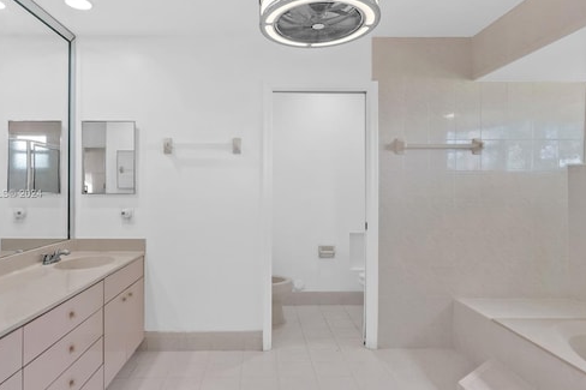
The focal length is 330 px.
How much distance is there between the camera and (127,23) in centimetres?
229

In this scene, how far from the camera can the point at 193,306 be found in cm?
256

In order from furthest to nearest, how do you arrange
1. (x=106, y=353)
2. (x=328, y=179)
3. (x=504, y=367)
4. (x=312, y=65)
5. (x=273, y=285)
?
(x=328, y=179), (x=273, y=285), (x=312, y=65), (x=504, y=367), (x=106, y=353)

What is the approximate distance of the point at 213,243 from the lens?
8.41ft

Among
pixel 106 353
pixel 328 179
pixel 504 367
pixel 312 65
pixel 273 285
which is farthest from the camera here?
pixel 328 179

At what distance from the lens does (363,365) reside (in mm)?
2432

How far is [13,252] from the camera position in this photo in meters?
1.87

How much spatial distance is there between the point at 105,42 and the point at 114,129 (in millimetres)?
679

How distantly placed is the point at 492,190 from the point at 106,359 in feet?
9.76

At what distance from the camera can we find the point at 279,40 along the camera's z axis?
65.1 inches

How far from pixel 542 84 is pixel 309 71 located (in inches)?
73.2

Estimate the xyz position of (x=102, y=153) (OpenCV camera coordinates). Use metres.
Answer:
(-1.47, -0.32, 2.45)

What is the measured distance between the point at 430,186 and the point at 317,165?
1329mm

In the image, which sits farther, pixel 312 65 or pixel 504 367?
pixel 312 65

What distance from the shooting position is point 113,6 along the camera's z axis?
6.81 ft

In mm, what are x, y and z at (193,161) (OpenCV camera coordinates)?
(-782, -261, 2532)

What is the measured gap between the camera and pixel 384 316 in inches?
106

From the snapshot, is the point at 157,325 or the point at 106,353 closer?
the point at 106,353

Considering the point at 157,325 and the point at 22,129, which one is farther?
the point at 157,325

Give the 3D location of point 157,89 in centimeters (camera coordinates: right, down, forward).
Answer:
(-106, -82, 250)

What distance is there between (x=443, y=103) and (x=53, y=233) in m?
3.10

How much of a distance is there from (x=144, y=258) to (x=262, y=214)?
979mm

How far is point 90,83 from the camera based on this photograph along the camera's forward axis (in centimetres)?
244
